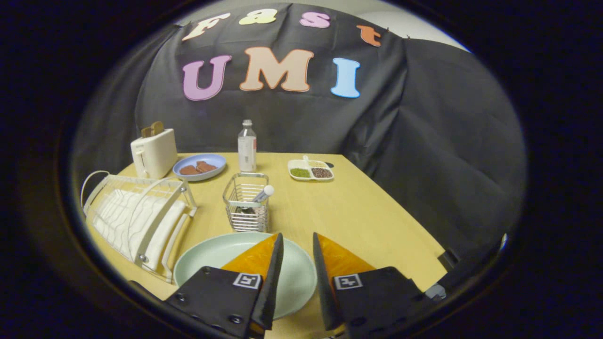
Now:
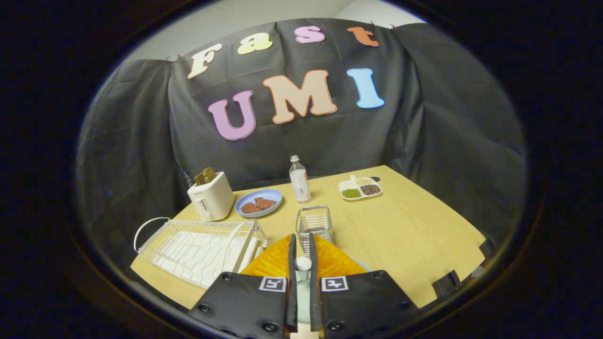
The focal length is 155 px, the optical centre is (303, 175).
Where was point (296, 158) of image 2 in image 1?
[248, 122]
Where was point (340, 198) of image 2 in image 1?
[287, 176]
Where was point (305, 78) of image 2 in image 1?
[289, 54]
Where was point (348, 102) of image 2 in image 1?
[322, 86]
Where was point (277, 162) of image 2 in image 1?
[232, 130]
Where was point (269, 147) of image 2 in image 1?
[227, 114]
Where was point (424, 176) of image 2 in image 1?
[380, 175]
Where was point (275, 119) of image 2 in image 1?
[242, 86]
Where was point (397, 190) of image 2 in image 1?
[349, 179]
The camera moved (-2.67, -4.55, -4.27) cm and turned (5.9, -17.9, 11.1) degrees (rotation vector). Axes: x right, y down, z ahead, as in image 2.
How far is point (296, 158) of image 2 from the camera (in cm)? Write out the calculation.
In image 1: (248, 122)
Lens distortion: too large to triangulate
Depth ≈ 54.8 cm
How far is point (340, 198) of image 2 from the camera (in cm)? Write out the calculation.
In image 1: (287, 176)
Lens distortion: small
With the camera's turn undone = (287, 176) rotated by (-5.9, 17.9, -11.1) degrees = (338, 191)
Disparity in y = 191 − 198 = -7 px, too small to triangulate
Depth ≈ 55.9 cm
